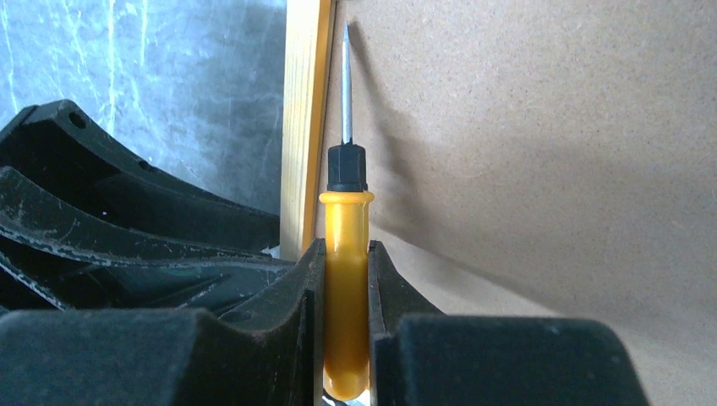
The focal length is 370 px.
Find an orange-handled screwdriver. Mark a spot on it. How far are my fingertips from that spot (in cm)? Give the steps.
Where the fingertips would meet: at (350, 247), depth ≈ 14.9 cm
Orange-handled screwdriver: at (346, 279), depth ≈ 12.0 cm
Forward = object depth - fingertip depth = 12.0 - 14.9 = -2.9 cm
Right of the fingertips ≈ 0.0 cm
Down from the fingertips ≈ 0.7 cm
Total distance = sqrt(forward^2 + right^2 + down^2) = sqrt((-2.9)^2 + 0.0^2 + 0.7^2) = 3.0 cm
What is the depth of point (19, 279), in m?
0.119
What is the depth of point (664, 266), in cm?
11.5
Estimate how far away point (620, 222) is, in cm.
11.6
